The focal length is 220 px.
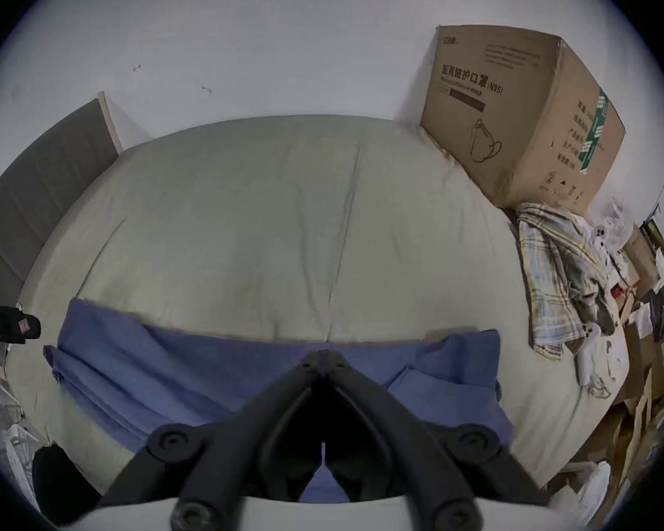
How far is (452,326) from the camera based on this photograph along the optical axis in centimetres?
25.3

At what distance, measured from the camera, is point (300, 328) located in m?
0.242

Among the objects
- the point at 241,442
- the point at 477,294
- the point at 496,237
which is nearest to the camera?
the point at 241,442

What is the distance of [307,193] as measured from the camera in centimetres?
39.6

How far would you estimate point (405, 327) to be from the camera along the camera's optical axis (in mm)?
250

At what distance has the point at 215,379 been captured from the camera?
0.622ft

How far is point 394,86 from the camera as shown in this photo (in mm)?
668

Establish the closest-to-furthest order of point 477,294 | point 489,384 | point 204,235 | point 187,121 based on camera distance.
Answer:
1. point 489,384
2. point 477,294
3. point 204,235
4. point 187,121

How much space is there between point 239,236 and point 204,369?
8.02 inches

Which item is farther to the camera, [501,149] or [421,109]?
[421,109]

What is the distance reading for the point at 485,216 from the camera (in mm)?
406

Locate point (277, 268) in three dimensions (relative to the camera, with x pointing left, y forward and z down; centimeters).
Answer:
(7.3, 29.0, 0.4)

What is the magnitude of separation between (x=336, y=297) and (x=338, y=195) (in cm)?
21.4

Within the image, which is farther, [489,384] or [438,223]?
[438,223]

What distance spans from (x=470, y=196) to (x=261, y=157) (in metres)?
0.529

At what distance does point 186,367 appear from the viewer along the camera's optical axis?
192 millimetres

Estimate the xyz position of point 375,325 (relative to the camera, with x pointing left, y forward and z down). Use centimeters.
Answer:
(-5.2, 24.9, 7.2)

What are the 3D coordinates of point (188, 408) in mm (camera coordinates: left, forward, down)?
(148, 162, 151)

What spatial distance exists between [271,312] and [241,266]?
0.085 metres

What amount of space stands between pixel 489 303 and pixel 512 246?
0.623 feet

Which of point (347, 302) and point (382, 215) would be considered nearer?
point (347, 302)

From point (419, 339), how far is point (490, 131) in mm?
583

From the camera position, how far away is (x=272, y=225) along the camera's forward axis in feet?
1.112
